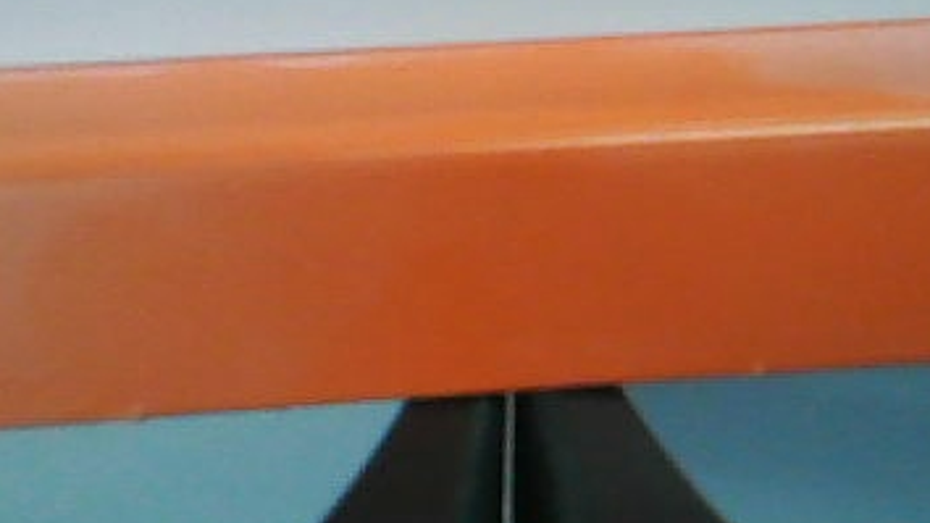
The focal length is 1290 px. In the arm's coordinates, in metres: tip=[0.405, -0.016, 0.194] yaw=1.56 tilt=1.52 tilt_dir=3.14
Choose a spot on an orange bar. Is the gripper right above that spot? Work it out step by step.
Orange bar: at (539, 219)
Going straight down, the gripper lands at: (511, 402)
Gap right in the picture ≈ 0.003 m
Gap up in the picture ≈ -0.010 m, ignoring height (the point only appears above the landing spot because of the viewpoint)
Picture right, in the arm's axes = (cos(yaw), sin(yaw)) = (cos(1.56), sin(1.56)) = (0.011, 1.000)
Picture up, in the arm's axes = (-sin(yaw), cos(yaw)) = (-1.000, 0.011)
Move = gap right × picture right + gap up × picture up = 0.003 × (0.011, 1.000) + (-0.010) × (-1.000, 0.011) = (0.010, 0.003) m
New position = tip + move = (0.405, -0.016) + (0.010, 0.003) = (0.415, -0.013) m
Distance to move = √(0.010² + 0.003²) = 0.010 m
Lined up (within 0.02 m)? 0.010 < 0.02, so yes
